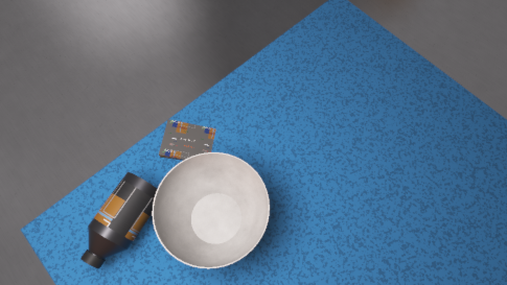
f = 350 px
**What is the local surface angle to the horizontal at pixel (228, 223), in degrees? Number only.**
0

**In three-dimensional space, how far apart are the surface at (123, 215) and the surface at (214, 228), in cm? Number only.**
13

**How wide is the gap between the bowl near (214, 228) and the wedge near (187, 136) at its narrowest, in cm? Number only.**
5

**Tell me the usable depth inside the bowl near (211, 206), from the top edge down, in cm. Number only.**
8

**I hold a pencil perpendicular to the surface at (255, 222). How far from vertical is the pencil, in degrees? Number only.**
61

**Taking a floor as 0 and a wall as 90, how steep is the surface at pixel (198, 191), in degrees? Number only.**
53

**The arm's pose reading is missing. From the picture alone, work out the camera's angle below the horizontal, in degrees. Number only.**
67

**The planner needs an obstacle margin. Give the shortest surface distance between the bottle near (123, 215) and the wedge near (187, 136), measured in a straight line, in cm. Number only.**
5

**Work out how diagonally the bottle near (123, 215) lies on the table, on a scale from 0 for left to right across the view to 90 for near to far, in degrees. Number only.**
61

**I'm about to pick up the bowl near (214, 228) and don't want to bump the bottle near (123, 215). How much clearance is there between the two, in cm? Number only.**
2

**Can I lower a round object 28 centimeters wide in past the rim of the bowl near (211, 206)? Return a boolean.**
false

